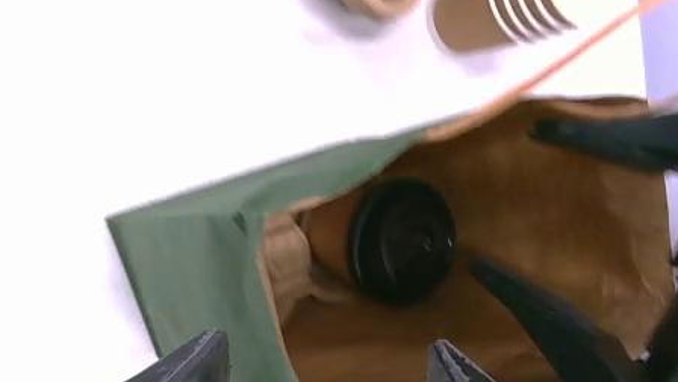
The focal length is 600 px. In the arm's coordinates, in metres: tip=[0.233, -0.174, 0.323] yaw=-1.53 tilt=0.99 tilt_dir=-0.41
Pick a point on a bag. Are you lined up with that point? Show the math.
Bag: pixel (212, 253)
Spot straight below the gripper: (92, 288)
Error right in the image ≈ 0.005 m
Error up in the image ≈ 0.024 m
Image right, in the arm's axes = (cos(yaw), sin(yaw)) = (cos(-1.53), sin(-1.53)) = (0.041, -0.999)
Image up, in the arm's axes = (-sin(yaw), cos(yaw)) = (0.999, 0.041)
Move = error right × image right + error up × image up = 0.005 × (0.041, -0.999) + 0.024 × (0.999, 0.041) = (0.024, -0.004) m
Goal = tip + move = (0.233, -0.174) + (0.024, -0.004) = (0.257, -0.178) m
Distance to move = √(0.024² + (-0.004)²) = 0.024 m
Lined up (within 0.02 m)? 0.024 ≥ 0.02, so no
